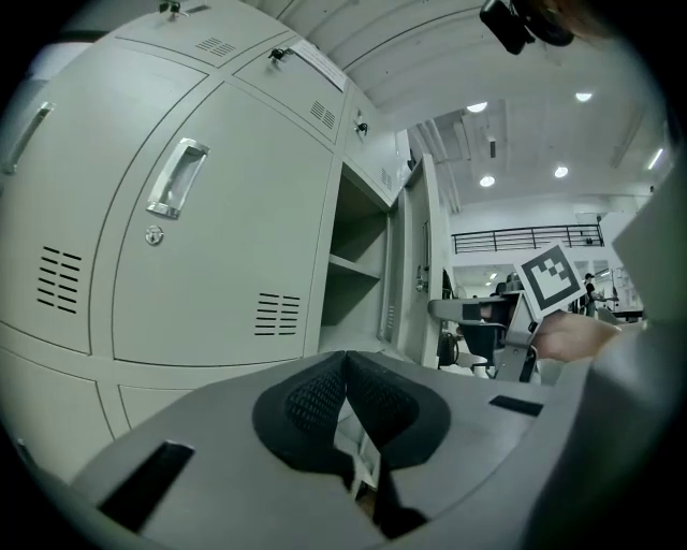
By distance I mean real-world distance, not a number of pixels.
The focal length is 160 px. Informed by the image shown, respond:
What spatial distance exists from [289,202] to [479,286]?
640.5cm

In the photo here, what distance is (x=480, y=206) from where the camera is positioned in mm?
4893

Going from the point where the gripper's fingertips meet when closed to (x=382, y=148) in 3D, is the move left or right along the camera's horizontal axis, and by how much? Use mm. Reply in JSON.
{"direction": "right", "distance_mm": 142}

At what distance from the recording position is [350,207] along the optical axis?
54.8 centimetres

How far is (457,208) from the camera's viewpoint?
543.7 cm

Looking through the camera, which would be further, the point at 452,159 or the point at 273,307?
the point at 452,159

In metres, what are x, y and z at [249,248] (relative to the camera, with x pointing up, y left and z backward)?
(0.034, 0.127, -0.202)

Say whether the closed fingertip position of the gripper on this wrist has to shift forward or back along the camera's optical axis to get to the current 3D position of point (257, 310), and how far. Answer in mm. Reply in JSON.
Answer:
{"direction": "forward", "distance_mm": 97}

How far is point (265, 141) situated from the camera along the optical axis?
208mm

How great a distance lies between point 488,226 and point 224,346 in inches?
288.13

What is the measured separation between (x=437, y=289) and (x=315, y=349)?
23.6 centimetres

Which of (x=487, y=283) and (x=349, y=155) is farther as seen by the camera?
(x=487, y=283)

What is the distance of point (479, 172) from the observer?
3.802 meters

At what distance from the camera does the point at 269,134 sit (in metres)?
0.212

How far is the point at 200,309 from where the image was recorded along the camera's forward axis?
153 millimetres

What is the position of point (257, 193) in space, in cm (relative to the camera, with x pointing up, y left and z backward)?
(11.6, 12.5, -20.7)

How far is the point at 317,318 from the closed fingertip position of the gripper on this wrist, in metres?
0.184

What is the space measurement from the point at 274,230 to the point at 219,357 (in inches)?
7.52

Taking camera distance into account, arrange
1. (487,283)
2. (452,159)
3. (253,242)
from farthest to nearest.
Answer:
(487,283), (452,159), (253,242)

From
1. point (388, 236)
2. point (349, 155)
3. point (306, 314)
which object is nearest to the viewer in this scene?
point (306, 314)

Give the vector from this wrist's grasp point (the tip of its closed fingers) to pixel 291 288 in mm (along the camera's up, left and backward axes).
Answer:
(30, 89, -138)

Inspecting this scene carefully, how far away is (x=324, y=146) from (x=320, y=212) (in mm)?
165

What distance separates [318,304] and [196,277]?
19.1 cm

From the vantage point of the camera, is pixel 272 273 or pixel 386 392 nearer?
pixel 386 392

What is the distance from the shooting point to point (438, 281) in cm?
24.6

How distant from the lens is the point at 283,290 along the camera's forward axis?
239 mm

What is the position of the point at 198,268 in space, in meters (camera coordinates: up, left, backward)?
(0.006, 0.171, -0.154)
